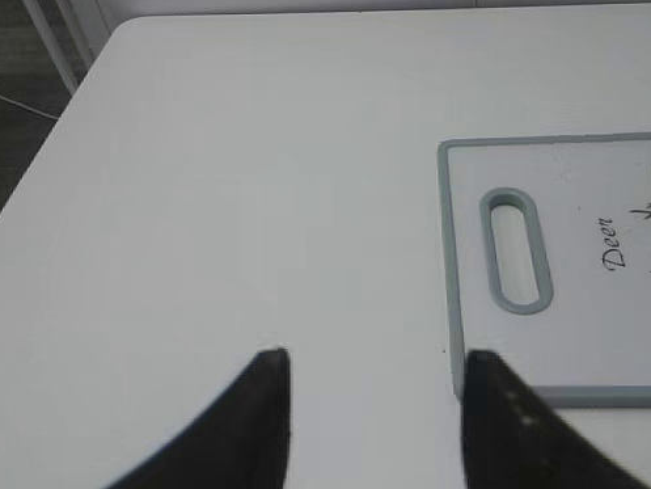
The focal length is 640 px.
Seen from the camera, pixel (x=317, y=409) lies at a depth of 0.383 m.
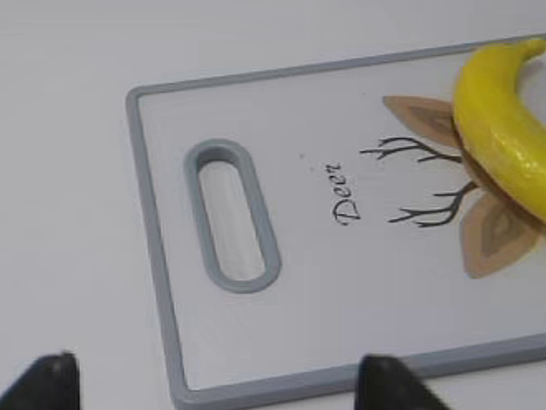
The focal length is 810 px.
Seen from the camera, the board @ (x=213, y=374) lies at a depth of 0.387 m.
